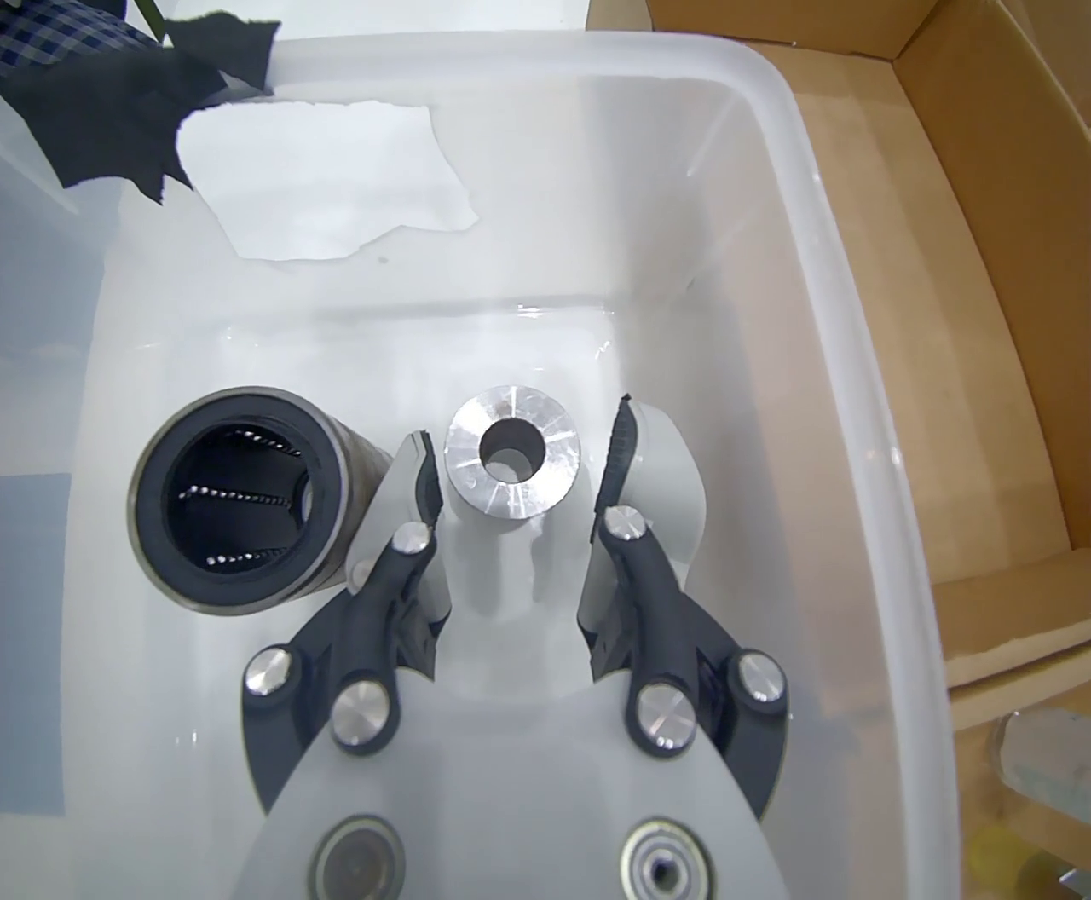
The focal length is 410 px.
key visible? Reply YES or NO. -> NO
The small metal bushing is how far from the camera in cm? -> It's about 11.2 cm away.
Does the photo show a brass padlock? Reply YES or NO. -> NO
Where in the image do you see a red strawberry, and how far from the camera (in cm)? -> I don't see a red strawberry.
